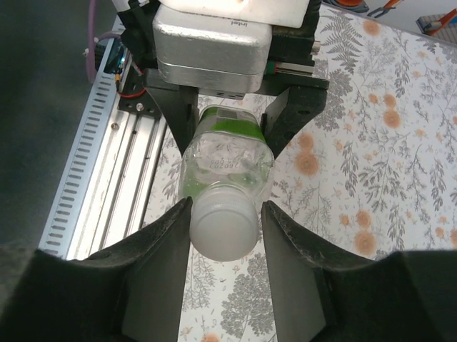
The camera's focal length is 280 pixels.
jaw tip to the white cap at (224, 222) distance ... 0.022m
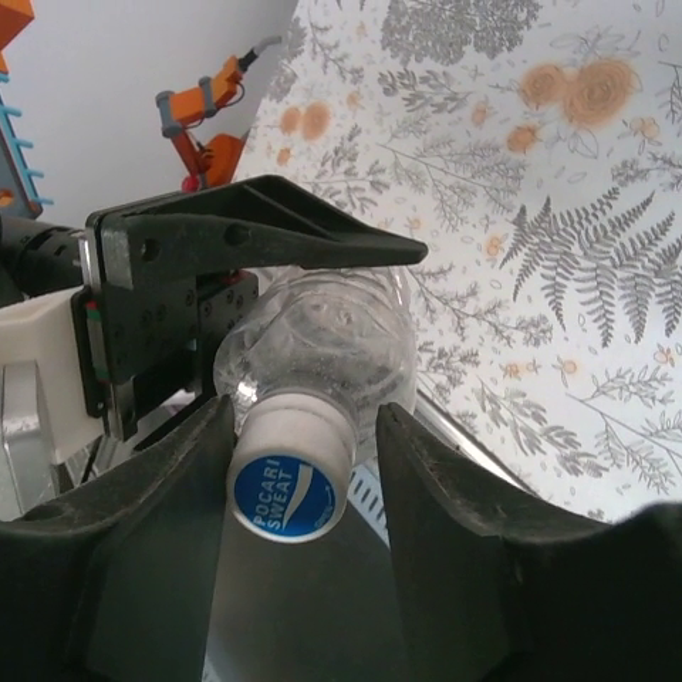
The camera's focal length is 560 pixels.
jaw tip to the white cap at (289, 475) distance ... 0.023m
